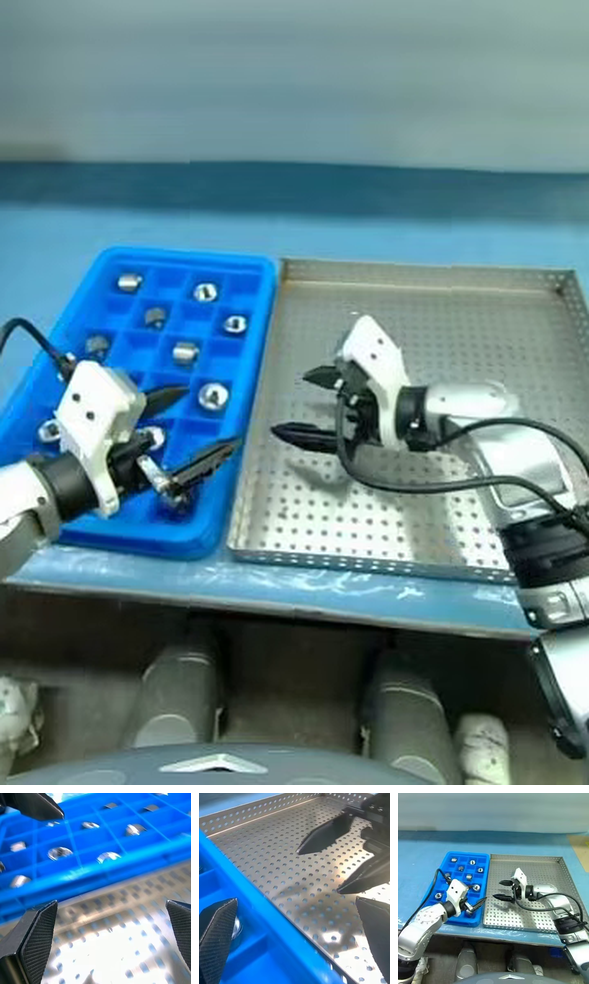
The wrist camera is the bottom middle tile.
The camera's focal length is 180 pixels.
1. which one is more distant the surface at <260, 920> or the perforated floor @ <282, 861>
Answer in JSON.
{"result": "perforated floor @ <282, 861>"}
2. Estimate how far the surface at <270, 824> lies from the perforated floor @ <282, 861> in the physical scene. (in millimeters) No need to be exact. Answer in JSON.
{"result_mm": 131}
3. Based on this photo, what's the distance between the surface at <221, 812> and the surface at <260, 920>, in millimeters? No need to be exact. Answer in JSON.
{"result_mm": 279}
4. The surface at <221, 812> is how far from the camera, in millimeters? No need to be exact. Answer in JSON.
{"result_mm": 338}
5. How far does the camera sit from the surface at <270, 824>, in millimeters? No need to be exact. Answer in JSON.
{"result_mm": 391}
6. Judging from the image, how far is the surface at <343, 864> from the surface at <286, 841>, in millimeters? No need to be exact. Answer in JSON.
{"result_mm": 119}
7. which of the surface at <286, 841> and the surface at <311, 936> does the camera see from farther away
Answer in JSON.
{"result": "surface at <286, 841>"}
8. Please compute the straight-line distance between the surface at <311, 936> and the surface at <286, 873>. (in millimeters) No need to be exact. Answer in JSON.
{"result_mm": 117}
